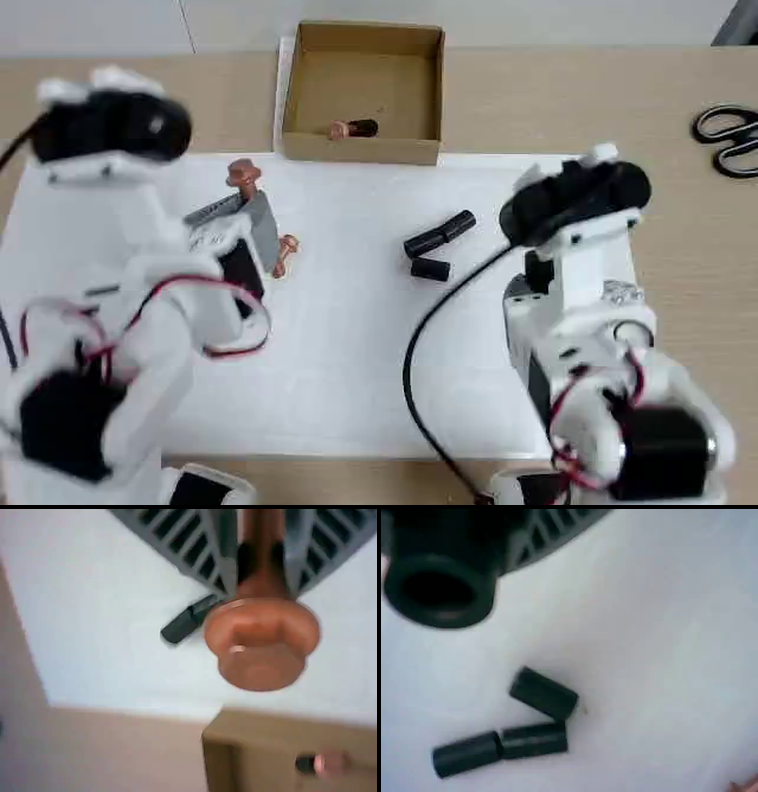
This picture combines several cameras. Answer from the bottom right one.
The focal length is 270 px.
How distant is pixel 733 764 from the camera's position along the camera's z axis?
0.26m

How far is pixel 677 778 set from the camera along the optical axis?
0.848 feet

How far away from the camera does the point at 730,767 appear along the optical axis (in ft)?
0.86
